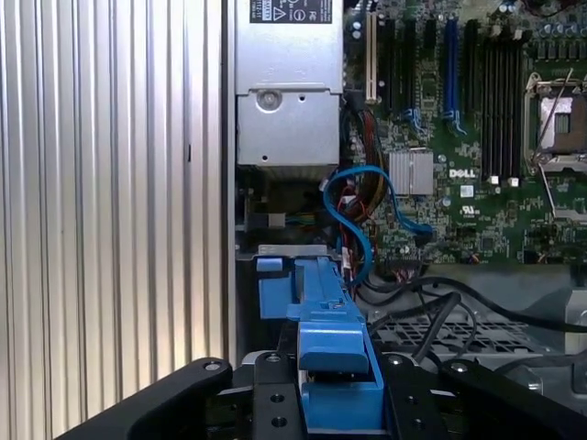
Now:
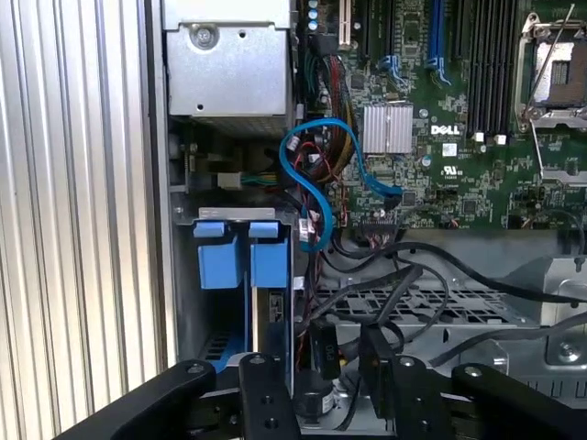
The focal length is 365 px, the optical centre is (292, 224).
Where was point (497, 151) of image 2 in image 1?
[510, 192]
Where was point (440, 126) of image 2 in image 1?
[457, 169]
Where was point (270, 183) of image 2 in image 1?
[309, 223]
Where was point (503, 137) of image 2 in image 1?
[516, 179]
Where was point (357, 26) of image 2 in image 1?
[381, 83]
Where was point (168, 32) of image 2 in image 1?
[239, 96]
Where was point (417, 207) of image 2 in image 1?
[439, 244]
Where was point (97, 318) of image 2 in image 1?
[133, 351]
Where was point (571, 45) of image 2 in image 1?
[570, 99]
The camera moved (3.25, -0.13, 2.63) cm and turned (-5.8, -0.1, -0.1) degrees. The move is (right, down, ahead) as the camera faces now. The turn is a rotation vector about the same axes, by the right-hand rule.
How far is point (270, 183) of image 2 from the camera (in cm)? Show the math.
Match in image 1: (309, 223)
Lens distortion: small
With the camera's turn undone = (309, 223) rotated by (5.8, 0.1, 0.1) degrees = (310, 186)
Shift in x = 310 - 270 = 40 px
Pixels from centre = 310 - 292 = 18 px
Depth = (focal length × move right - pixels from centre × move ahead) / shift = (365 × 3.25 - 18 × 2.63) / 40 = (1186.25 - 47.34) / 40 = 1138.91 / 40 = 28.5 cm
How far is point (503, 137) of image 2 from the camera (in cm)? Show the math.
Match in image 1: (516, 179)
Lens distortion: small
With the camera's turn undone = (516, 179) rotated by (5.8, 0.1, 0.1) degrees = (521, 141)
Shift in x = 521 - 503 = 18 px
Pixels from centre = 521 - 292 = 229 px
Depth = (focal length × move right - pixels from centre × move ahead) / shift = (365 × 3.25 - 229 × 2.63) / 18 = (1186.25 - 602.27) / 18 = 583.98 / 18 = 32.4 cm
